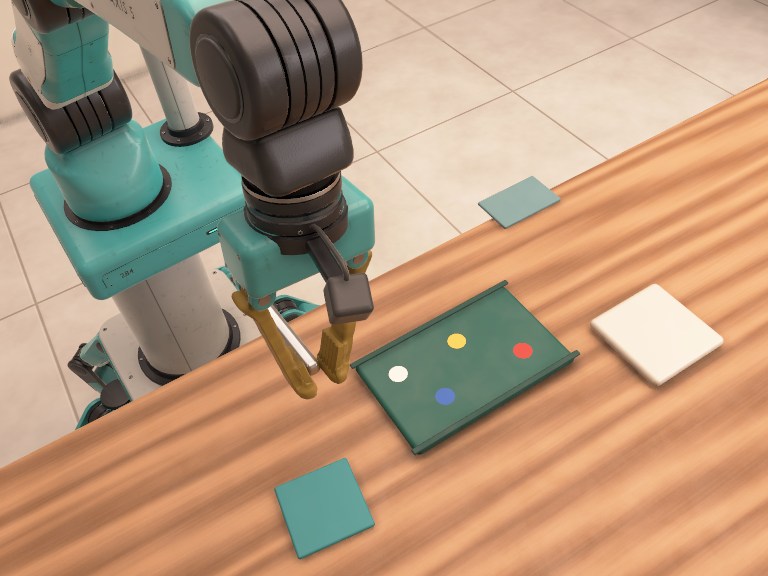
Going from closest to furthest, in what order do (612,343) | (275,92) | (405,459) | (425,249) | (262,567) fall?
(275,92), (262,567), (405,459), (612,343), (425,249)

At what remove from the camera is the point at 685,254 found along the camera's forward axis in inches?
38.88

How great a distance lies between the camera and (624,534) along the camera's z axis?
73.8 cm

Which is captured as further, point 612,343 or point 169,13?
point 612,343

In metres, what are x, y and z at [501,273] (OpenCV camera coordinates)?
(0.167, -0.021, 0.990)

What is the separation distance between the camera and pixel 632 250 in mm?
1000

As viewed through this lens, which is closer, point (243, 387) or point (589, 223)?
point (243, 387)

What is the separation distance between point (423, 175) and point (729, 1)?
65.42 inches

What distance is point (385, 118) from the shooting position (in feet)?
8.40

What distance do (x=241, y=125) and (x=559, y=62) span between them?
2.58 m

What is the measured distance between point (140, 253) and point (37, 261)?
139.8cm

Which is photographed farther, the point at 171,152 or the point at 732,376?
the point at 171,152

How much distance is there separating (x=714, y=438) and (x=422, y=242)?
1.39 meters

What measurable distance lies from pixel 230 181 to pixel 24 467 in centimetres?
49.3

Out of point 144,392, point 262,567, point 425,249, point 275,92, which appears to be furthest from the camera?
point 425,249

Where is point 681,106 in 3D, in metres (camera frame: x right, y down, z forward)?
(1.061, -0.647, 2.477)

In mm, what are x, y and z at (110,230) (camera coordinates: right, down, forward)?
(-405, -85, 1028)

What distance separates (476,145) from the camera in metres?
2.42

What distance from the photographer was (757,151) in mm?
1119

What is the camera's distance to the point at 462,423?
818 mm

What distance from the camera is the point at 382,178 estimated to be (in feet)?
7.68

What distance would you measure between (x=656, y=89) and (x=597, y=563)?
2.24 metres

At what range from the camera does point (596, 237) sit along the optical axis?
1022 millimetres
